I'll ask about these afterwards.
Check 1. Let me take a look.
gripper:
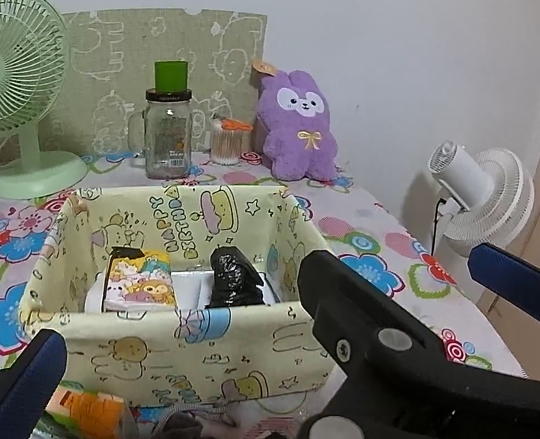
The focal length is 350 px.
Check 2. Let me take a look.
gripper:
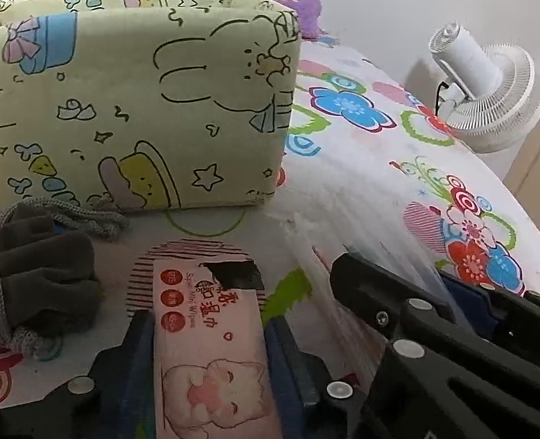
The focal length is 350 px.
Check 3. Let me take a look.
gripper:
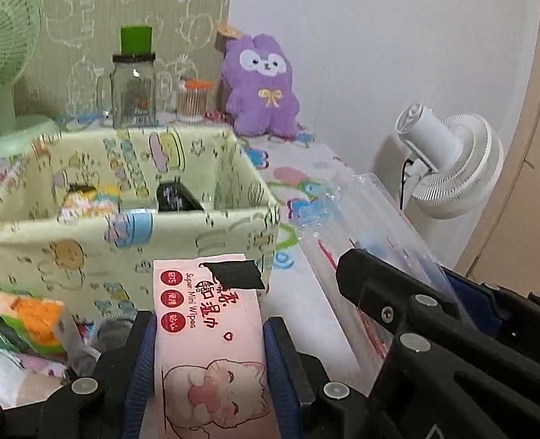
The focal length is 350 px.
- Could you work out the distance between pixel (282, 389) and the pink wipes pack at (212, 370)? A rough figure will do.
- Approximately 28 mm.
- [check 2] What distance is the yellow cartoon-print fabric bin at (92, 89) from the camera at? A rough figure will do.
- I'd estimate 106 mm.
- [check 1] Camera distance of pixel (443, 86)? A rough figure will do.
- I'd estimate 764 mm.
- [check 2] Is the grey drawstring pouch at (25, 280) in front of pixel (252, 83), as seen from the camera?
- yes
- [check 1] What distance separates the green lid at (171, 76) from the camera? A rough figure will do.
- 467 mm.
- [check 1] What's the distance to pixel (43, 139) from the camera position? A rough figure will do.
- I'd say 555 mm.
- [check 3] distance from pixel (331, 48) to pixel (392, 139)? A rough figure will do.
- Roughly 321 mm in a straight line.
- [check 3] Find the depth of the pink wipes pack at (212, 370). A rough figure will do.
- The pink wipes pack at (212, 370) sits about 103 mm away.
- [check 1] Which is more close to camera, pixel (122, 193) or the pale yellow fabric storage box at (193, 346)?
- The pale yellow fabric storage box at (193, 346), I think.
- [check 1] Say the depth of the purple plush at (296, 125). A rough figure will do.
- Close to 574 mm.
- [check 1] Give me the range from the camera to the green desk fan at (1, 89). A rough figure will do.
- It's 310 mm away.
